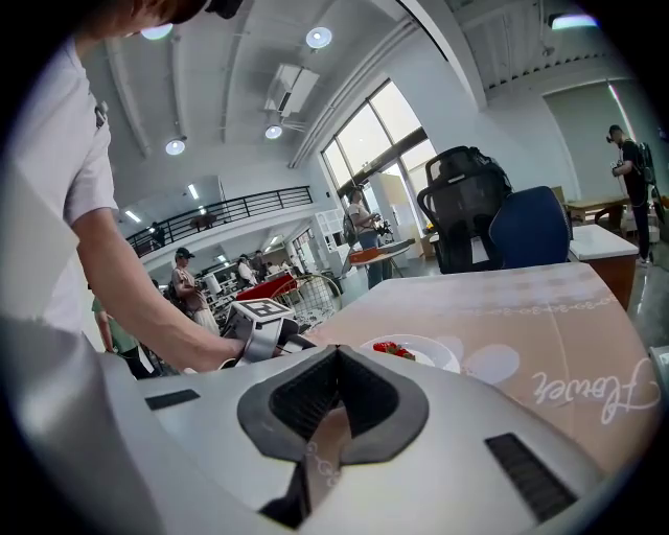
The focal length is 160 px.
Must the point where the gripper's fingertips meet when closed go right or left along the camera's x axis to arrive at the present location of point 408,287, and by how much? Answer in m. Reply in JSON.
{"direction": "right", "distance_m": 0.224}

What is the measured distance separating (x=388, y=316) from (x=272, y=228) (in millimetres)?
6192

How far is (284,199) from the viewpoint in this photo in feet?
18.19

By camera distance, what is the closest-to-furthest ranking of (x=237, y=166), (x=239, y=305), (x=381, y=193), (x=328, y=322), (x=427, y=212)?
1. (x=239, y=305)
2. (x=328, y=322)
3. (x=427, y=212)
4. (x=381, y=193)
5. (x=237, y=166)

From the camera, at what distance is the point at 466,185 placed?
65.5 centimetres

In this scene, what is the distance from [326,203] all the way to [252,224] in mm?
2768

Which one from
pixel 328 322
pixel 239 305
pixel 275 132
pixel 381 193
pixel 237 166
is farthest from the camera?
pixel 237 166

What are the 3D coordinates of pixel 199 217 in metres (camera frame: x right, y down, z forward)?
(-4.633, -1.705, 4.187)

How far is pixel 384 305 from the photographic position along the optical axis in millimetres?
414

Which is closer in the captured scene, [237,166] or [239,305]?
[239,305]

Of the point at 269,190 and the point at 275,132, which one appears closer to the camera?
the point at 275,132

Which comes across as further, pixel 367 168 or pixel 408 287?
pixel 367 168

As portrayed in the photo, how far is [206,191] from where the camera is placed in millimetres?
4306

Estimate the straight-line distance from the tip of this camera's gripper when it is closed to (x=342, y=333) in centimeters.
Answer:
27.1

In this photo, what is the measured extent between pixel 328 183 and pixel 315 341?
19.273 feet

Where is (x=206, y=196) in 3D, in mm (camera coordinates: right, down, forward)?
(-4575, -2512, 4331)

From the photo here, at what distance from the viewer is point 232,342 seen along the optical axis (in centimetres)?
14.0

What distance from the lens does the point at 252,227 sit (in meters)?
4.91

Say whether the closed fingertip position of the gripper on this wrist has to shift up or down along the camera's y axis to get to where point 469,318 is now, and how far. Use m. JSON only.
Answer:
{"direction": "down", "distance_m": 0.035}

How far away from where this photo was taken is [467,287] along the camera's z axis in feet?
1.01

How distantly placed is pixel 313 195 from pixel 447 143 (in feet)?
16.52

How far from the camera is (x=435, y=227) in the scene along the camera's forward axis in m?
0.92

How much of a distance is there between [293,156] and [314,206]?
2.44 meters

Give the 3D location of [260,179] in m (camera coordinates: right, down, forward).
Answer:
(-2.817, -3.310, 5.066)

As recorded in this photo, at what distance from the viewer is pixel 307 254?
6.50m

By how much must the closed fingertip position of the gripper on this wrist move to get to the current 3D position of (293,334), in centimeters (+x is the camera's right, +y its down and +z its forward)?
(-4.5, 2.7, 7.1)

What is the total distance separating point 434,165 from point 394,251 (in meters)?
0.64
